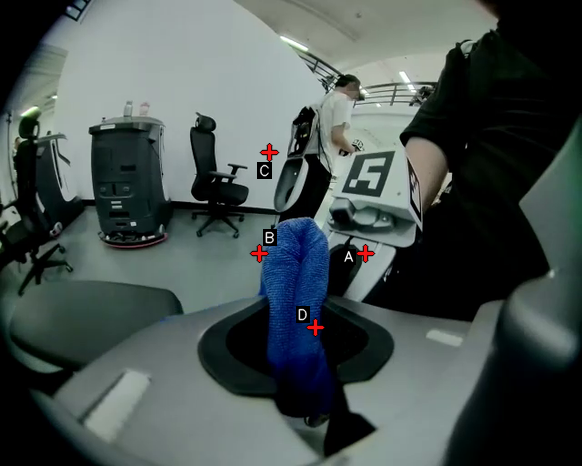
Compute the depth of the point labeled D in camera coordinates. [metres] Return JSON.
{"answer_m": 0.09}
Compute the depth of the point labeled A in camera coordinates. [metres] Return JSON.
{"answer_m": 0.14}
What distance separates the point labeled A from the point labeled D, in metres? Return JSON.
{"answer_m": 0.10}
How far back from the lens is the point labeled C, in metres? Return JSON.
{"answer_m": 1.68}
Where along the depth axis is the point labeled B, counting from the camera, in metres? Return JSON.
{"answer_m": 1.35}
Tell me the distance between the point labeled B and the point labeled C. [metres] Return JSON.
{"answer_m": 1.32}
